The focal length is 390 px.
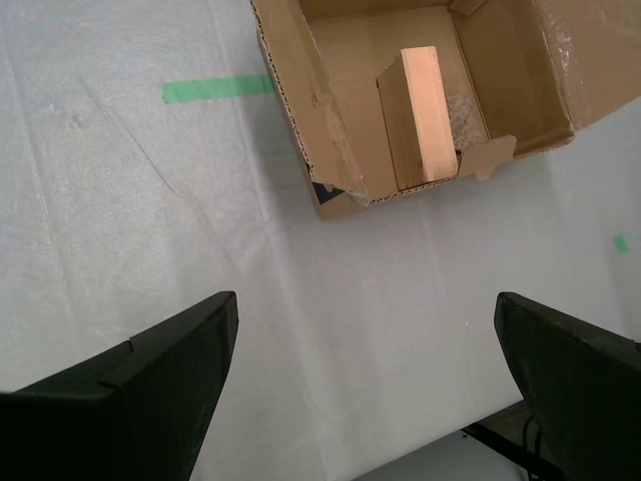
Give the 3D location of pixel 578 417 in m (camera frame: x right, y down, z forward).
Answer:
(0.048, 0.033, 0.075)

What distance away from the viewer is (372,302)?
0.39 metres

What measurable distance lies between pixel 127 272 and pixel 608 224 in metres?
0.56

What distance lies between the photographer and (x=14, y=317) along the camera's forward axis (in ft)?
0.96

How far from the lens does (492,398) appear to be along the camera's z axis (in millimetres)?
430

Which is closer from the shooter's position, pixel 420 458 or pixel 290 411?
pixel 290 411

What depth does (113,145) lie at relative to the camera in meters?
0.33

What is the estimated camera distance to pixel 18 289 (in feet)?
0.96

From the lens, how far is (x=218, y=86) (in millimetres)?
360

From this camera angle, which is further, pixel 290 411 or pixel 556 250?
pixel 556 250

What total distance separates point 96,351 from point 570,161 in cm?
55.8

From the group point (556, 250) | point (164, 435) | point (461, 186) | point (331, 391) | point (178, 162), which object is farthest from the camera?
point (556, 250)

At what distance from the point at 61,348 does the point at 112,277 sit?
64 mm

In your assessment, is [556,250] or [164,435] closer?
[164,435]

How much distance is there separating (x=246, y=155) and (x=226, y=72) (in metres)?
0.08

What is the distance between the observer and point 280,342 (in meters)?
0.36

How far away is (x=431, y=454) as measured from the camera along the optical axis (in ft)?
1.39

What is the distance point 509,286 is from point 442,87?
0.772 ft

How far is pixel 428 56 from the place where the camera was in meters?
0.35

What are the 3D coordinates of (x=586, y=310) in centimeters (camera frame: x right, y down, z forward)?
(31.9, 8.2, 48.4)

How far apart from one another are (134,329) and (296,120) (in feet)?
0.72

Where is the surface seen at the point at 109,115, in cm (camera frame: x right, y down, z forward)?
(-18.4, -10.7, 32.6)

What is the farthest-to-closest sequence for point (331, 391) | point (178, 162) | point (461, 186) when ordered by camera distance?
point (461, 186) > point (331, 391) > point (178, 162)
